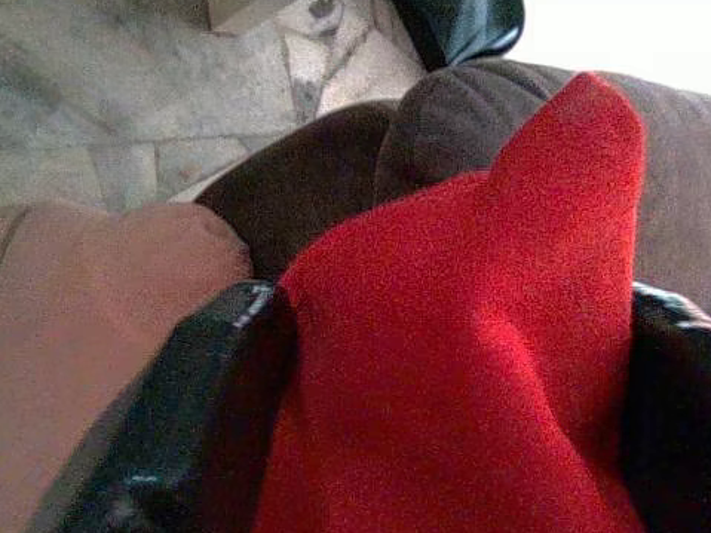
Question: How far is pixel 263,324 from where the picture was taken? Tell me briefly.
Answer: Approximately 82 millimetres.

Question: Checking: how far is pixel 263,324 from pixel 109,263? Answer in a sentence.
Answer: That's roughly 415 millimetres.

Question: ok so pixel 475,5 and pixel 495,251, which one is further away from the camera in this shot
Tell me briefly.
Answer: Looks like pixel 475,5.

Question: Tell me how far into the scene pixel 109,263 sits, measured from the camera. Tell me briefly.
Answer: 461 millimetres from the camera.

Question: Can you tell how far pixel 5,126 is from the camera? Tell me briefly.
Answer: Somewhere near 677 millimetres.

Question: What's the distance from my viewpoint to pixel 469,82? Answer in a sentence.
Answer: It's roughly 312 millimetres from the lens.

